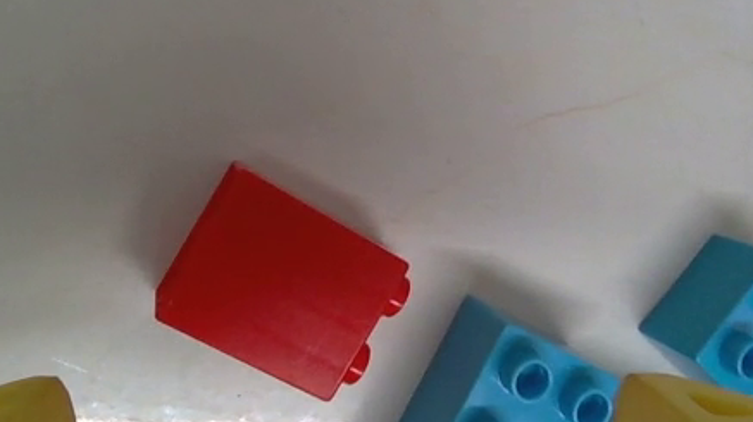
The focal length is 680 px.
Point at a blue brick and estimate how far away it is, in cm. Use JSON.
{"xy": [738, 314], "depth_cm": 14.8}
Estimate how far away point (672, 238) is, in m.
0.16
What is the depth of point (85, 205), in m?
0.13
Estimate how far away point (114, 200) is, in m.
0.13
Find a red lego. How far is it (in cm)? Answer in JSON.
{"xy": [271, 281], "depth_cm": 12.5}
